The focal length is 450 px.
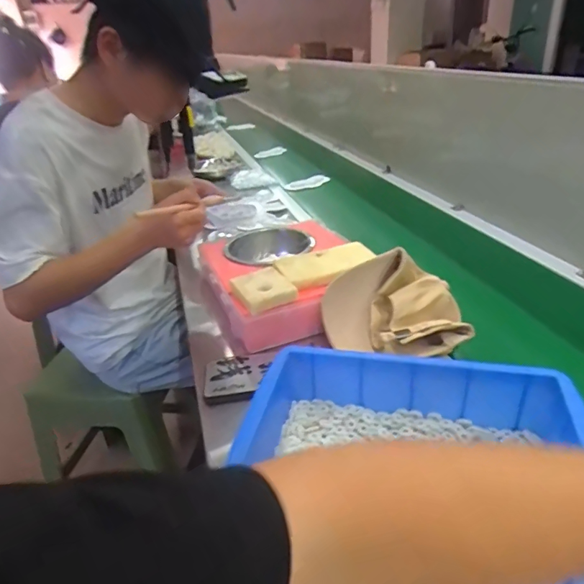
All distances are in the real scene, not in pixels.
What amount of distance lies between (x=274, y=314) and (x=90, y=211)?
0.493 metres

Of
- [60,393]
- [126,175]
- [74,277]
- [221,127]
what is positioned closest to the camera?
[74,277]

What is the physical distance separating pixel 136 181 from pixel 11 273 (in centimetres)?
32.2

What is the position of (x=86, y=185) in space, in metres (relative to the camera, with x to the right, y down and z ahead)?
(-0.395, -0.206, 0.874)

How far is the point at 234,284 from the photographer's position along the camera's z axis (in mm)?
674

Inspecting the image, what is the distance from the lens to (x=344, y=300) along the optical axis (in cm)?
65.4

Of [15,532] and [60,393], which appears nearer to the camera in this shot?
[15,532]

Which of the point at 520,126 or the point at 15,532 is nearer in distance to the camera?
the point at 15,532

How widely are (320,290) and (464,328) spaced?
20.4 cm

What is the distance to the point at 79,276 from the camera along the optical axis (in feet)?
2.493

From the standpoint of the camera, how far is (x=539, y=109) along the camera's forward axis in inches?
77.00

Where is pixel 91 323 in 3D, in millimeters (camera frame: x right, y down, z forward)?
(-412, 64, 935)

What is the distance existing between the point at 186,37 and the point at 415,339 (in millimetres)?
668

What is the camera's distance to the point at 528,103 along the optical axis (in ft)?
6.462

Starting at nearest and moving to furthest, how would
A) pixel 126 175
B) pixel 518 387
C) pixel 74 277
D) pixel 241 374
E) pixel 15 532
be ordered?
pixel 15 532
pixel 518 387
pixel 241 374
pixel 74 277
pixel 126 175

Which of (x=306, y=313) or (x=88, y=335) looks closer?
(x=306, y=313)

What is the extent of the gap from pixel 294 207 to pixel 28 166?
85.9 centimetres

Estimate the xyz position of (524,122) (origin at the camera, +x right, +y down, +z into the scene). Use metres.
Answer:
(1.044, -0.760, 2.037)

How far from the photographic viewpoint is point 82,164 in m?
0.836

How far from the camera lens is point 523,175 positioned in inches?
87.39

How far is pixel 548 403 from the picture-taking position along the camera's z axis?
0.452 meters

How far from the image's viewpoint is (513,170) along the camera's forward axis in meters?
2.240

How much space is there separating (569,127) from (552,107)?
0.371 ft
